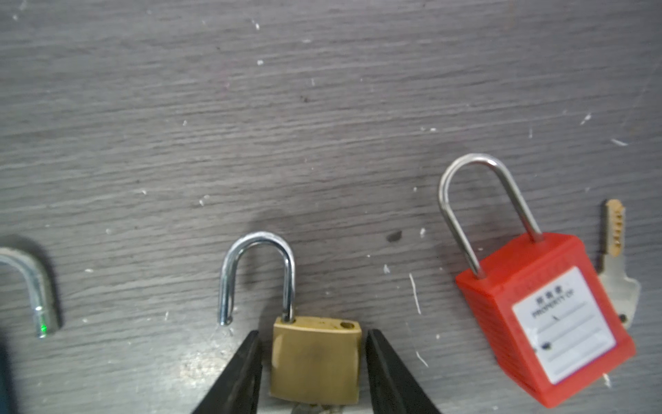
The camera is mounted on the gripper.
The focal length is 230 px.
Input: The brass padlock at (316, 358) stays where it is. Does the white label need to be moved left or right to reach it? Answer in JSON.
Output: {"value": "left"}
Input: In this photo, is the red padlock at (559, 339) on the right or the left side of the gripper? Answer in JSON.
Output: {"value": "right"}
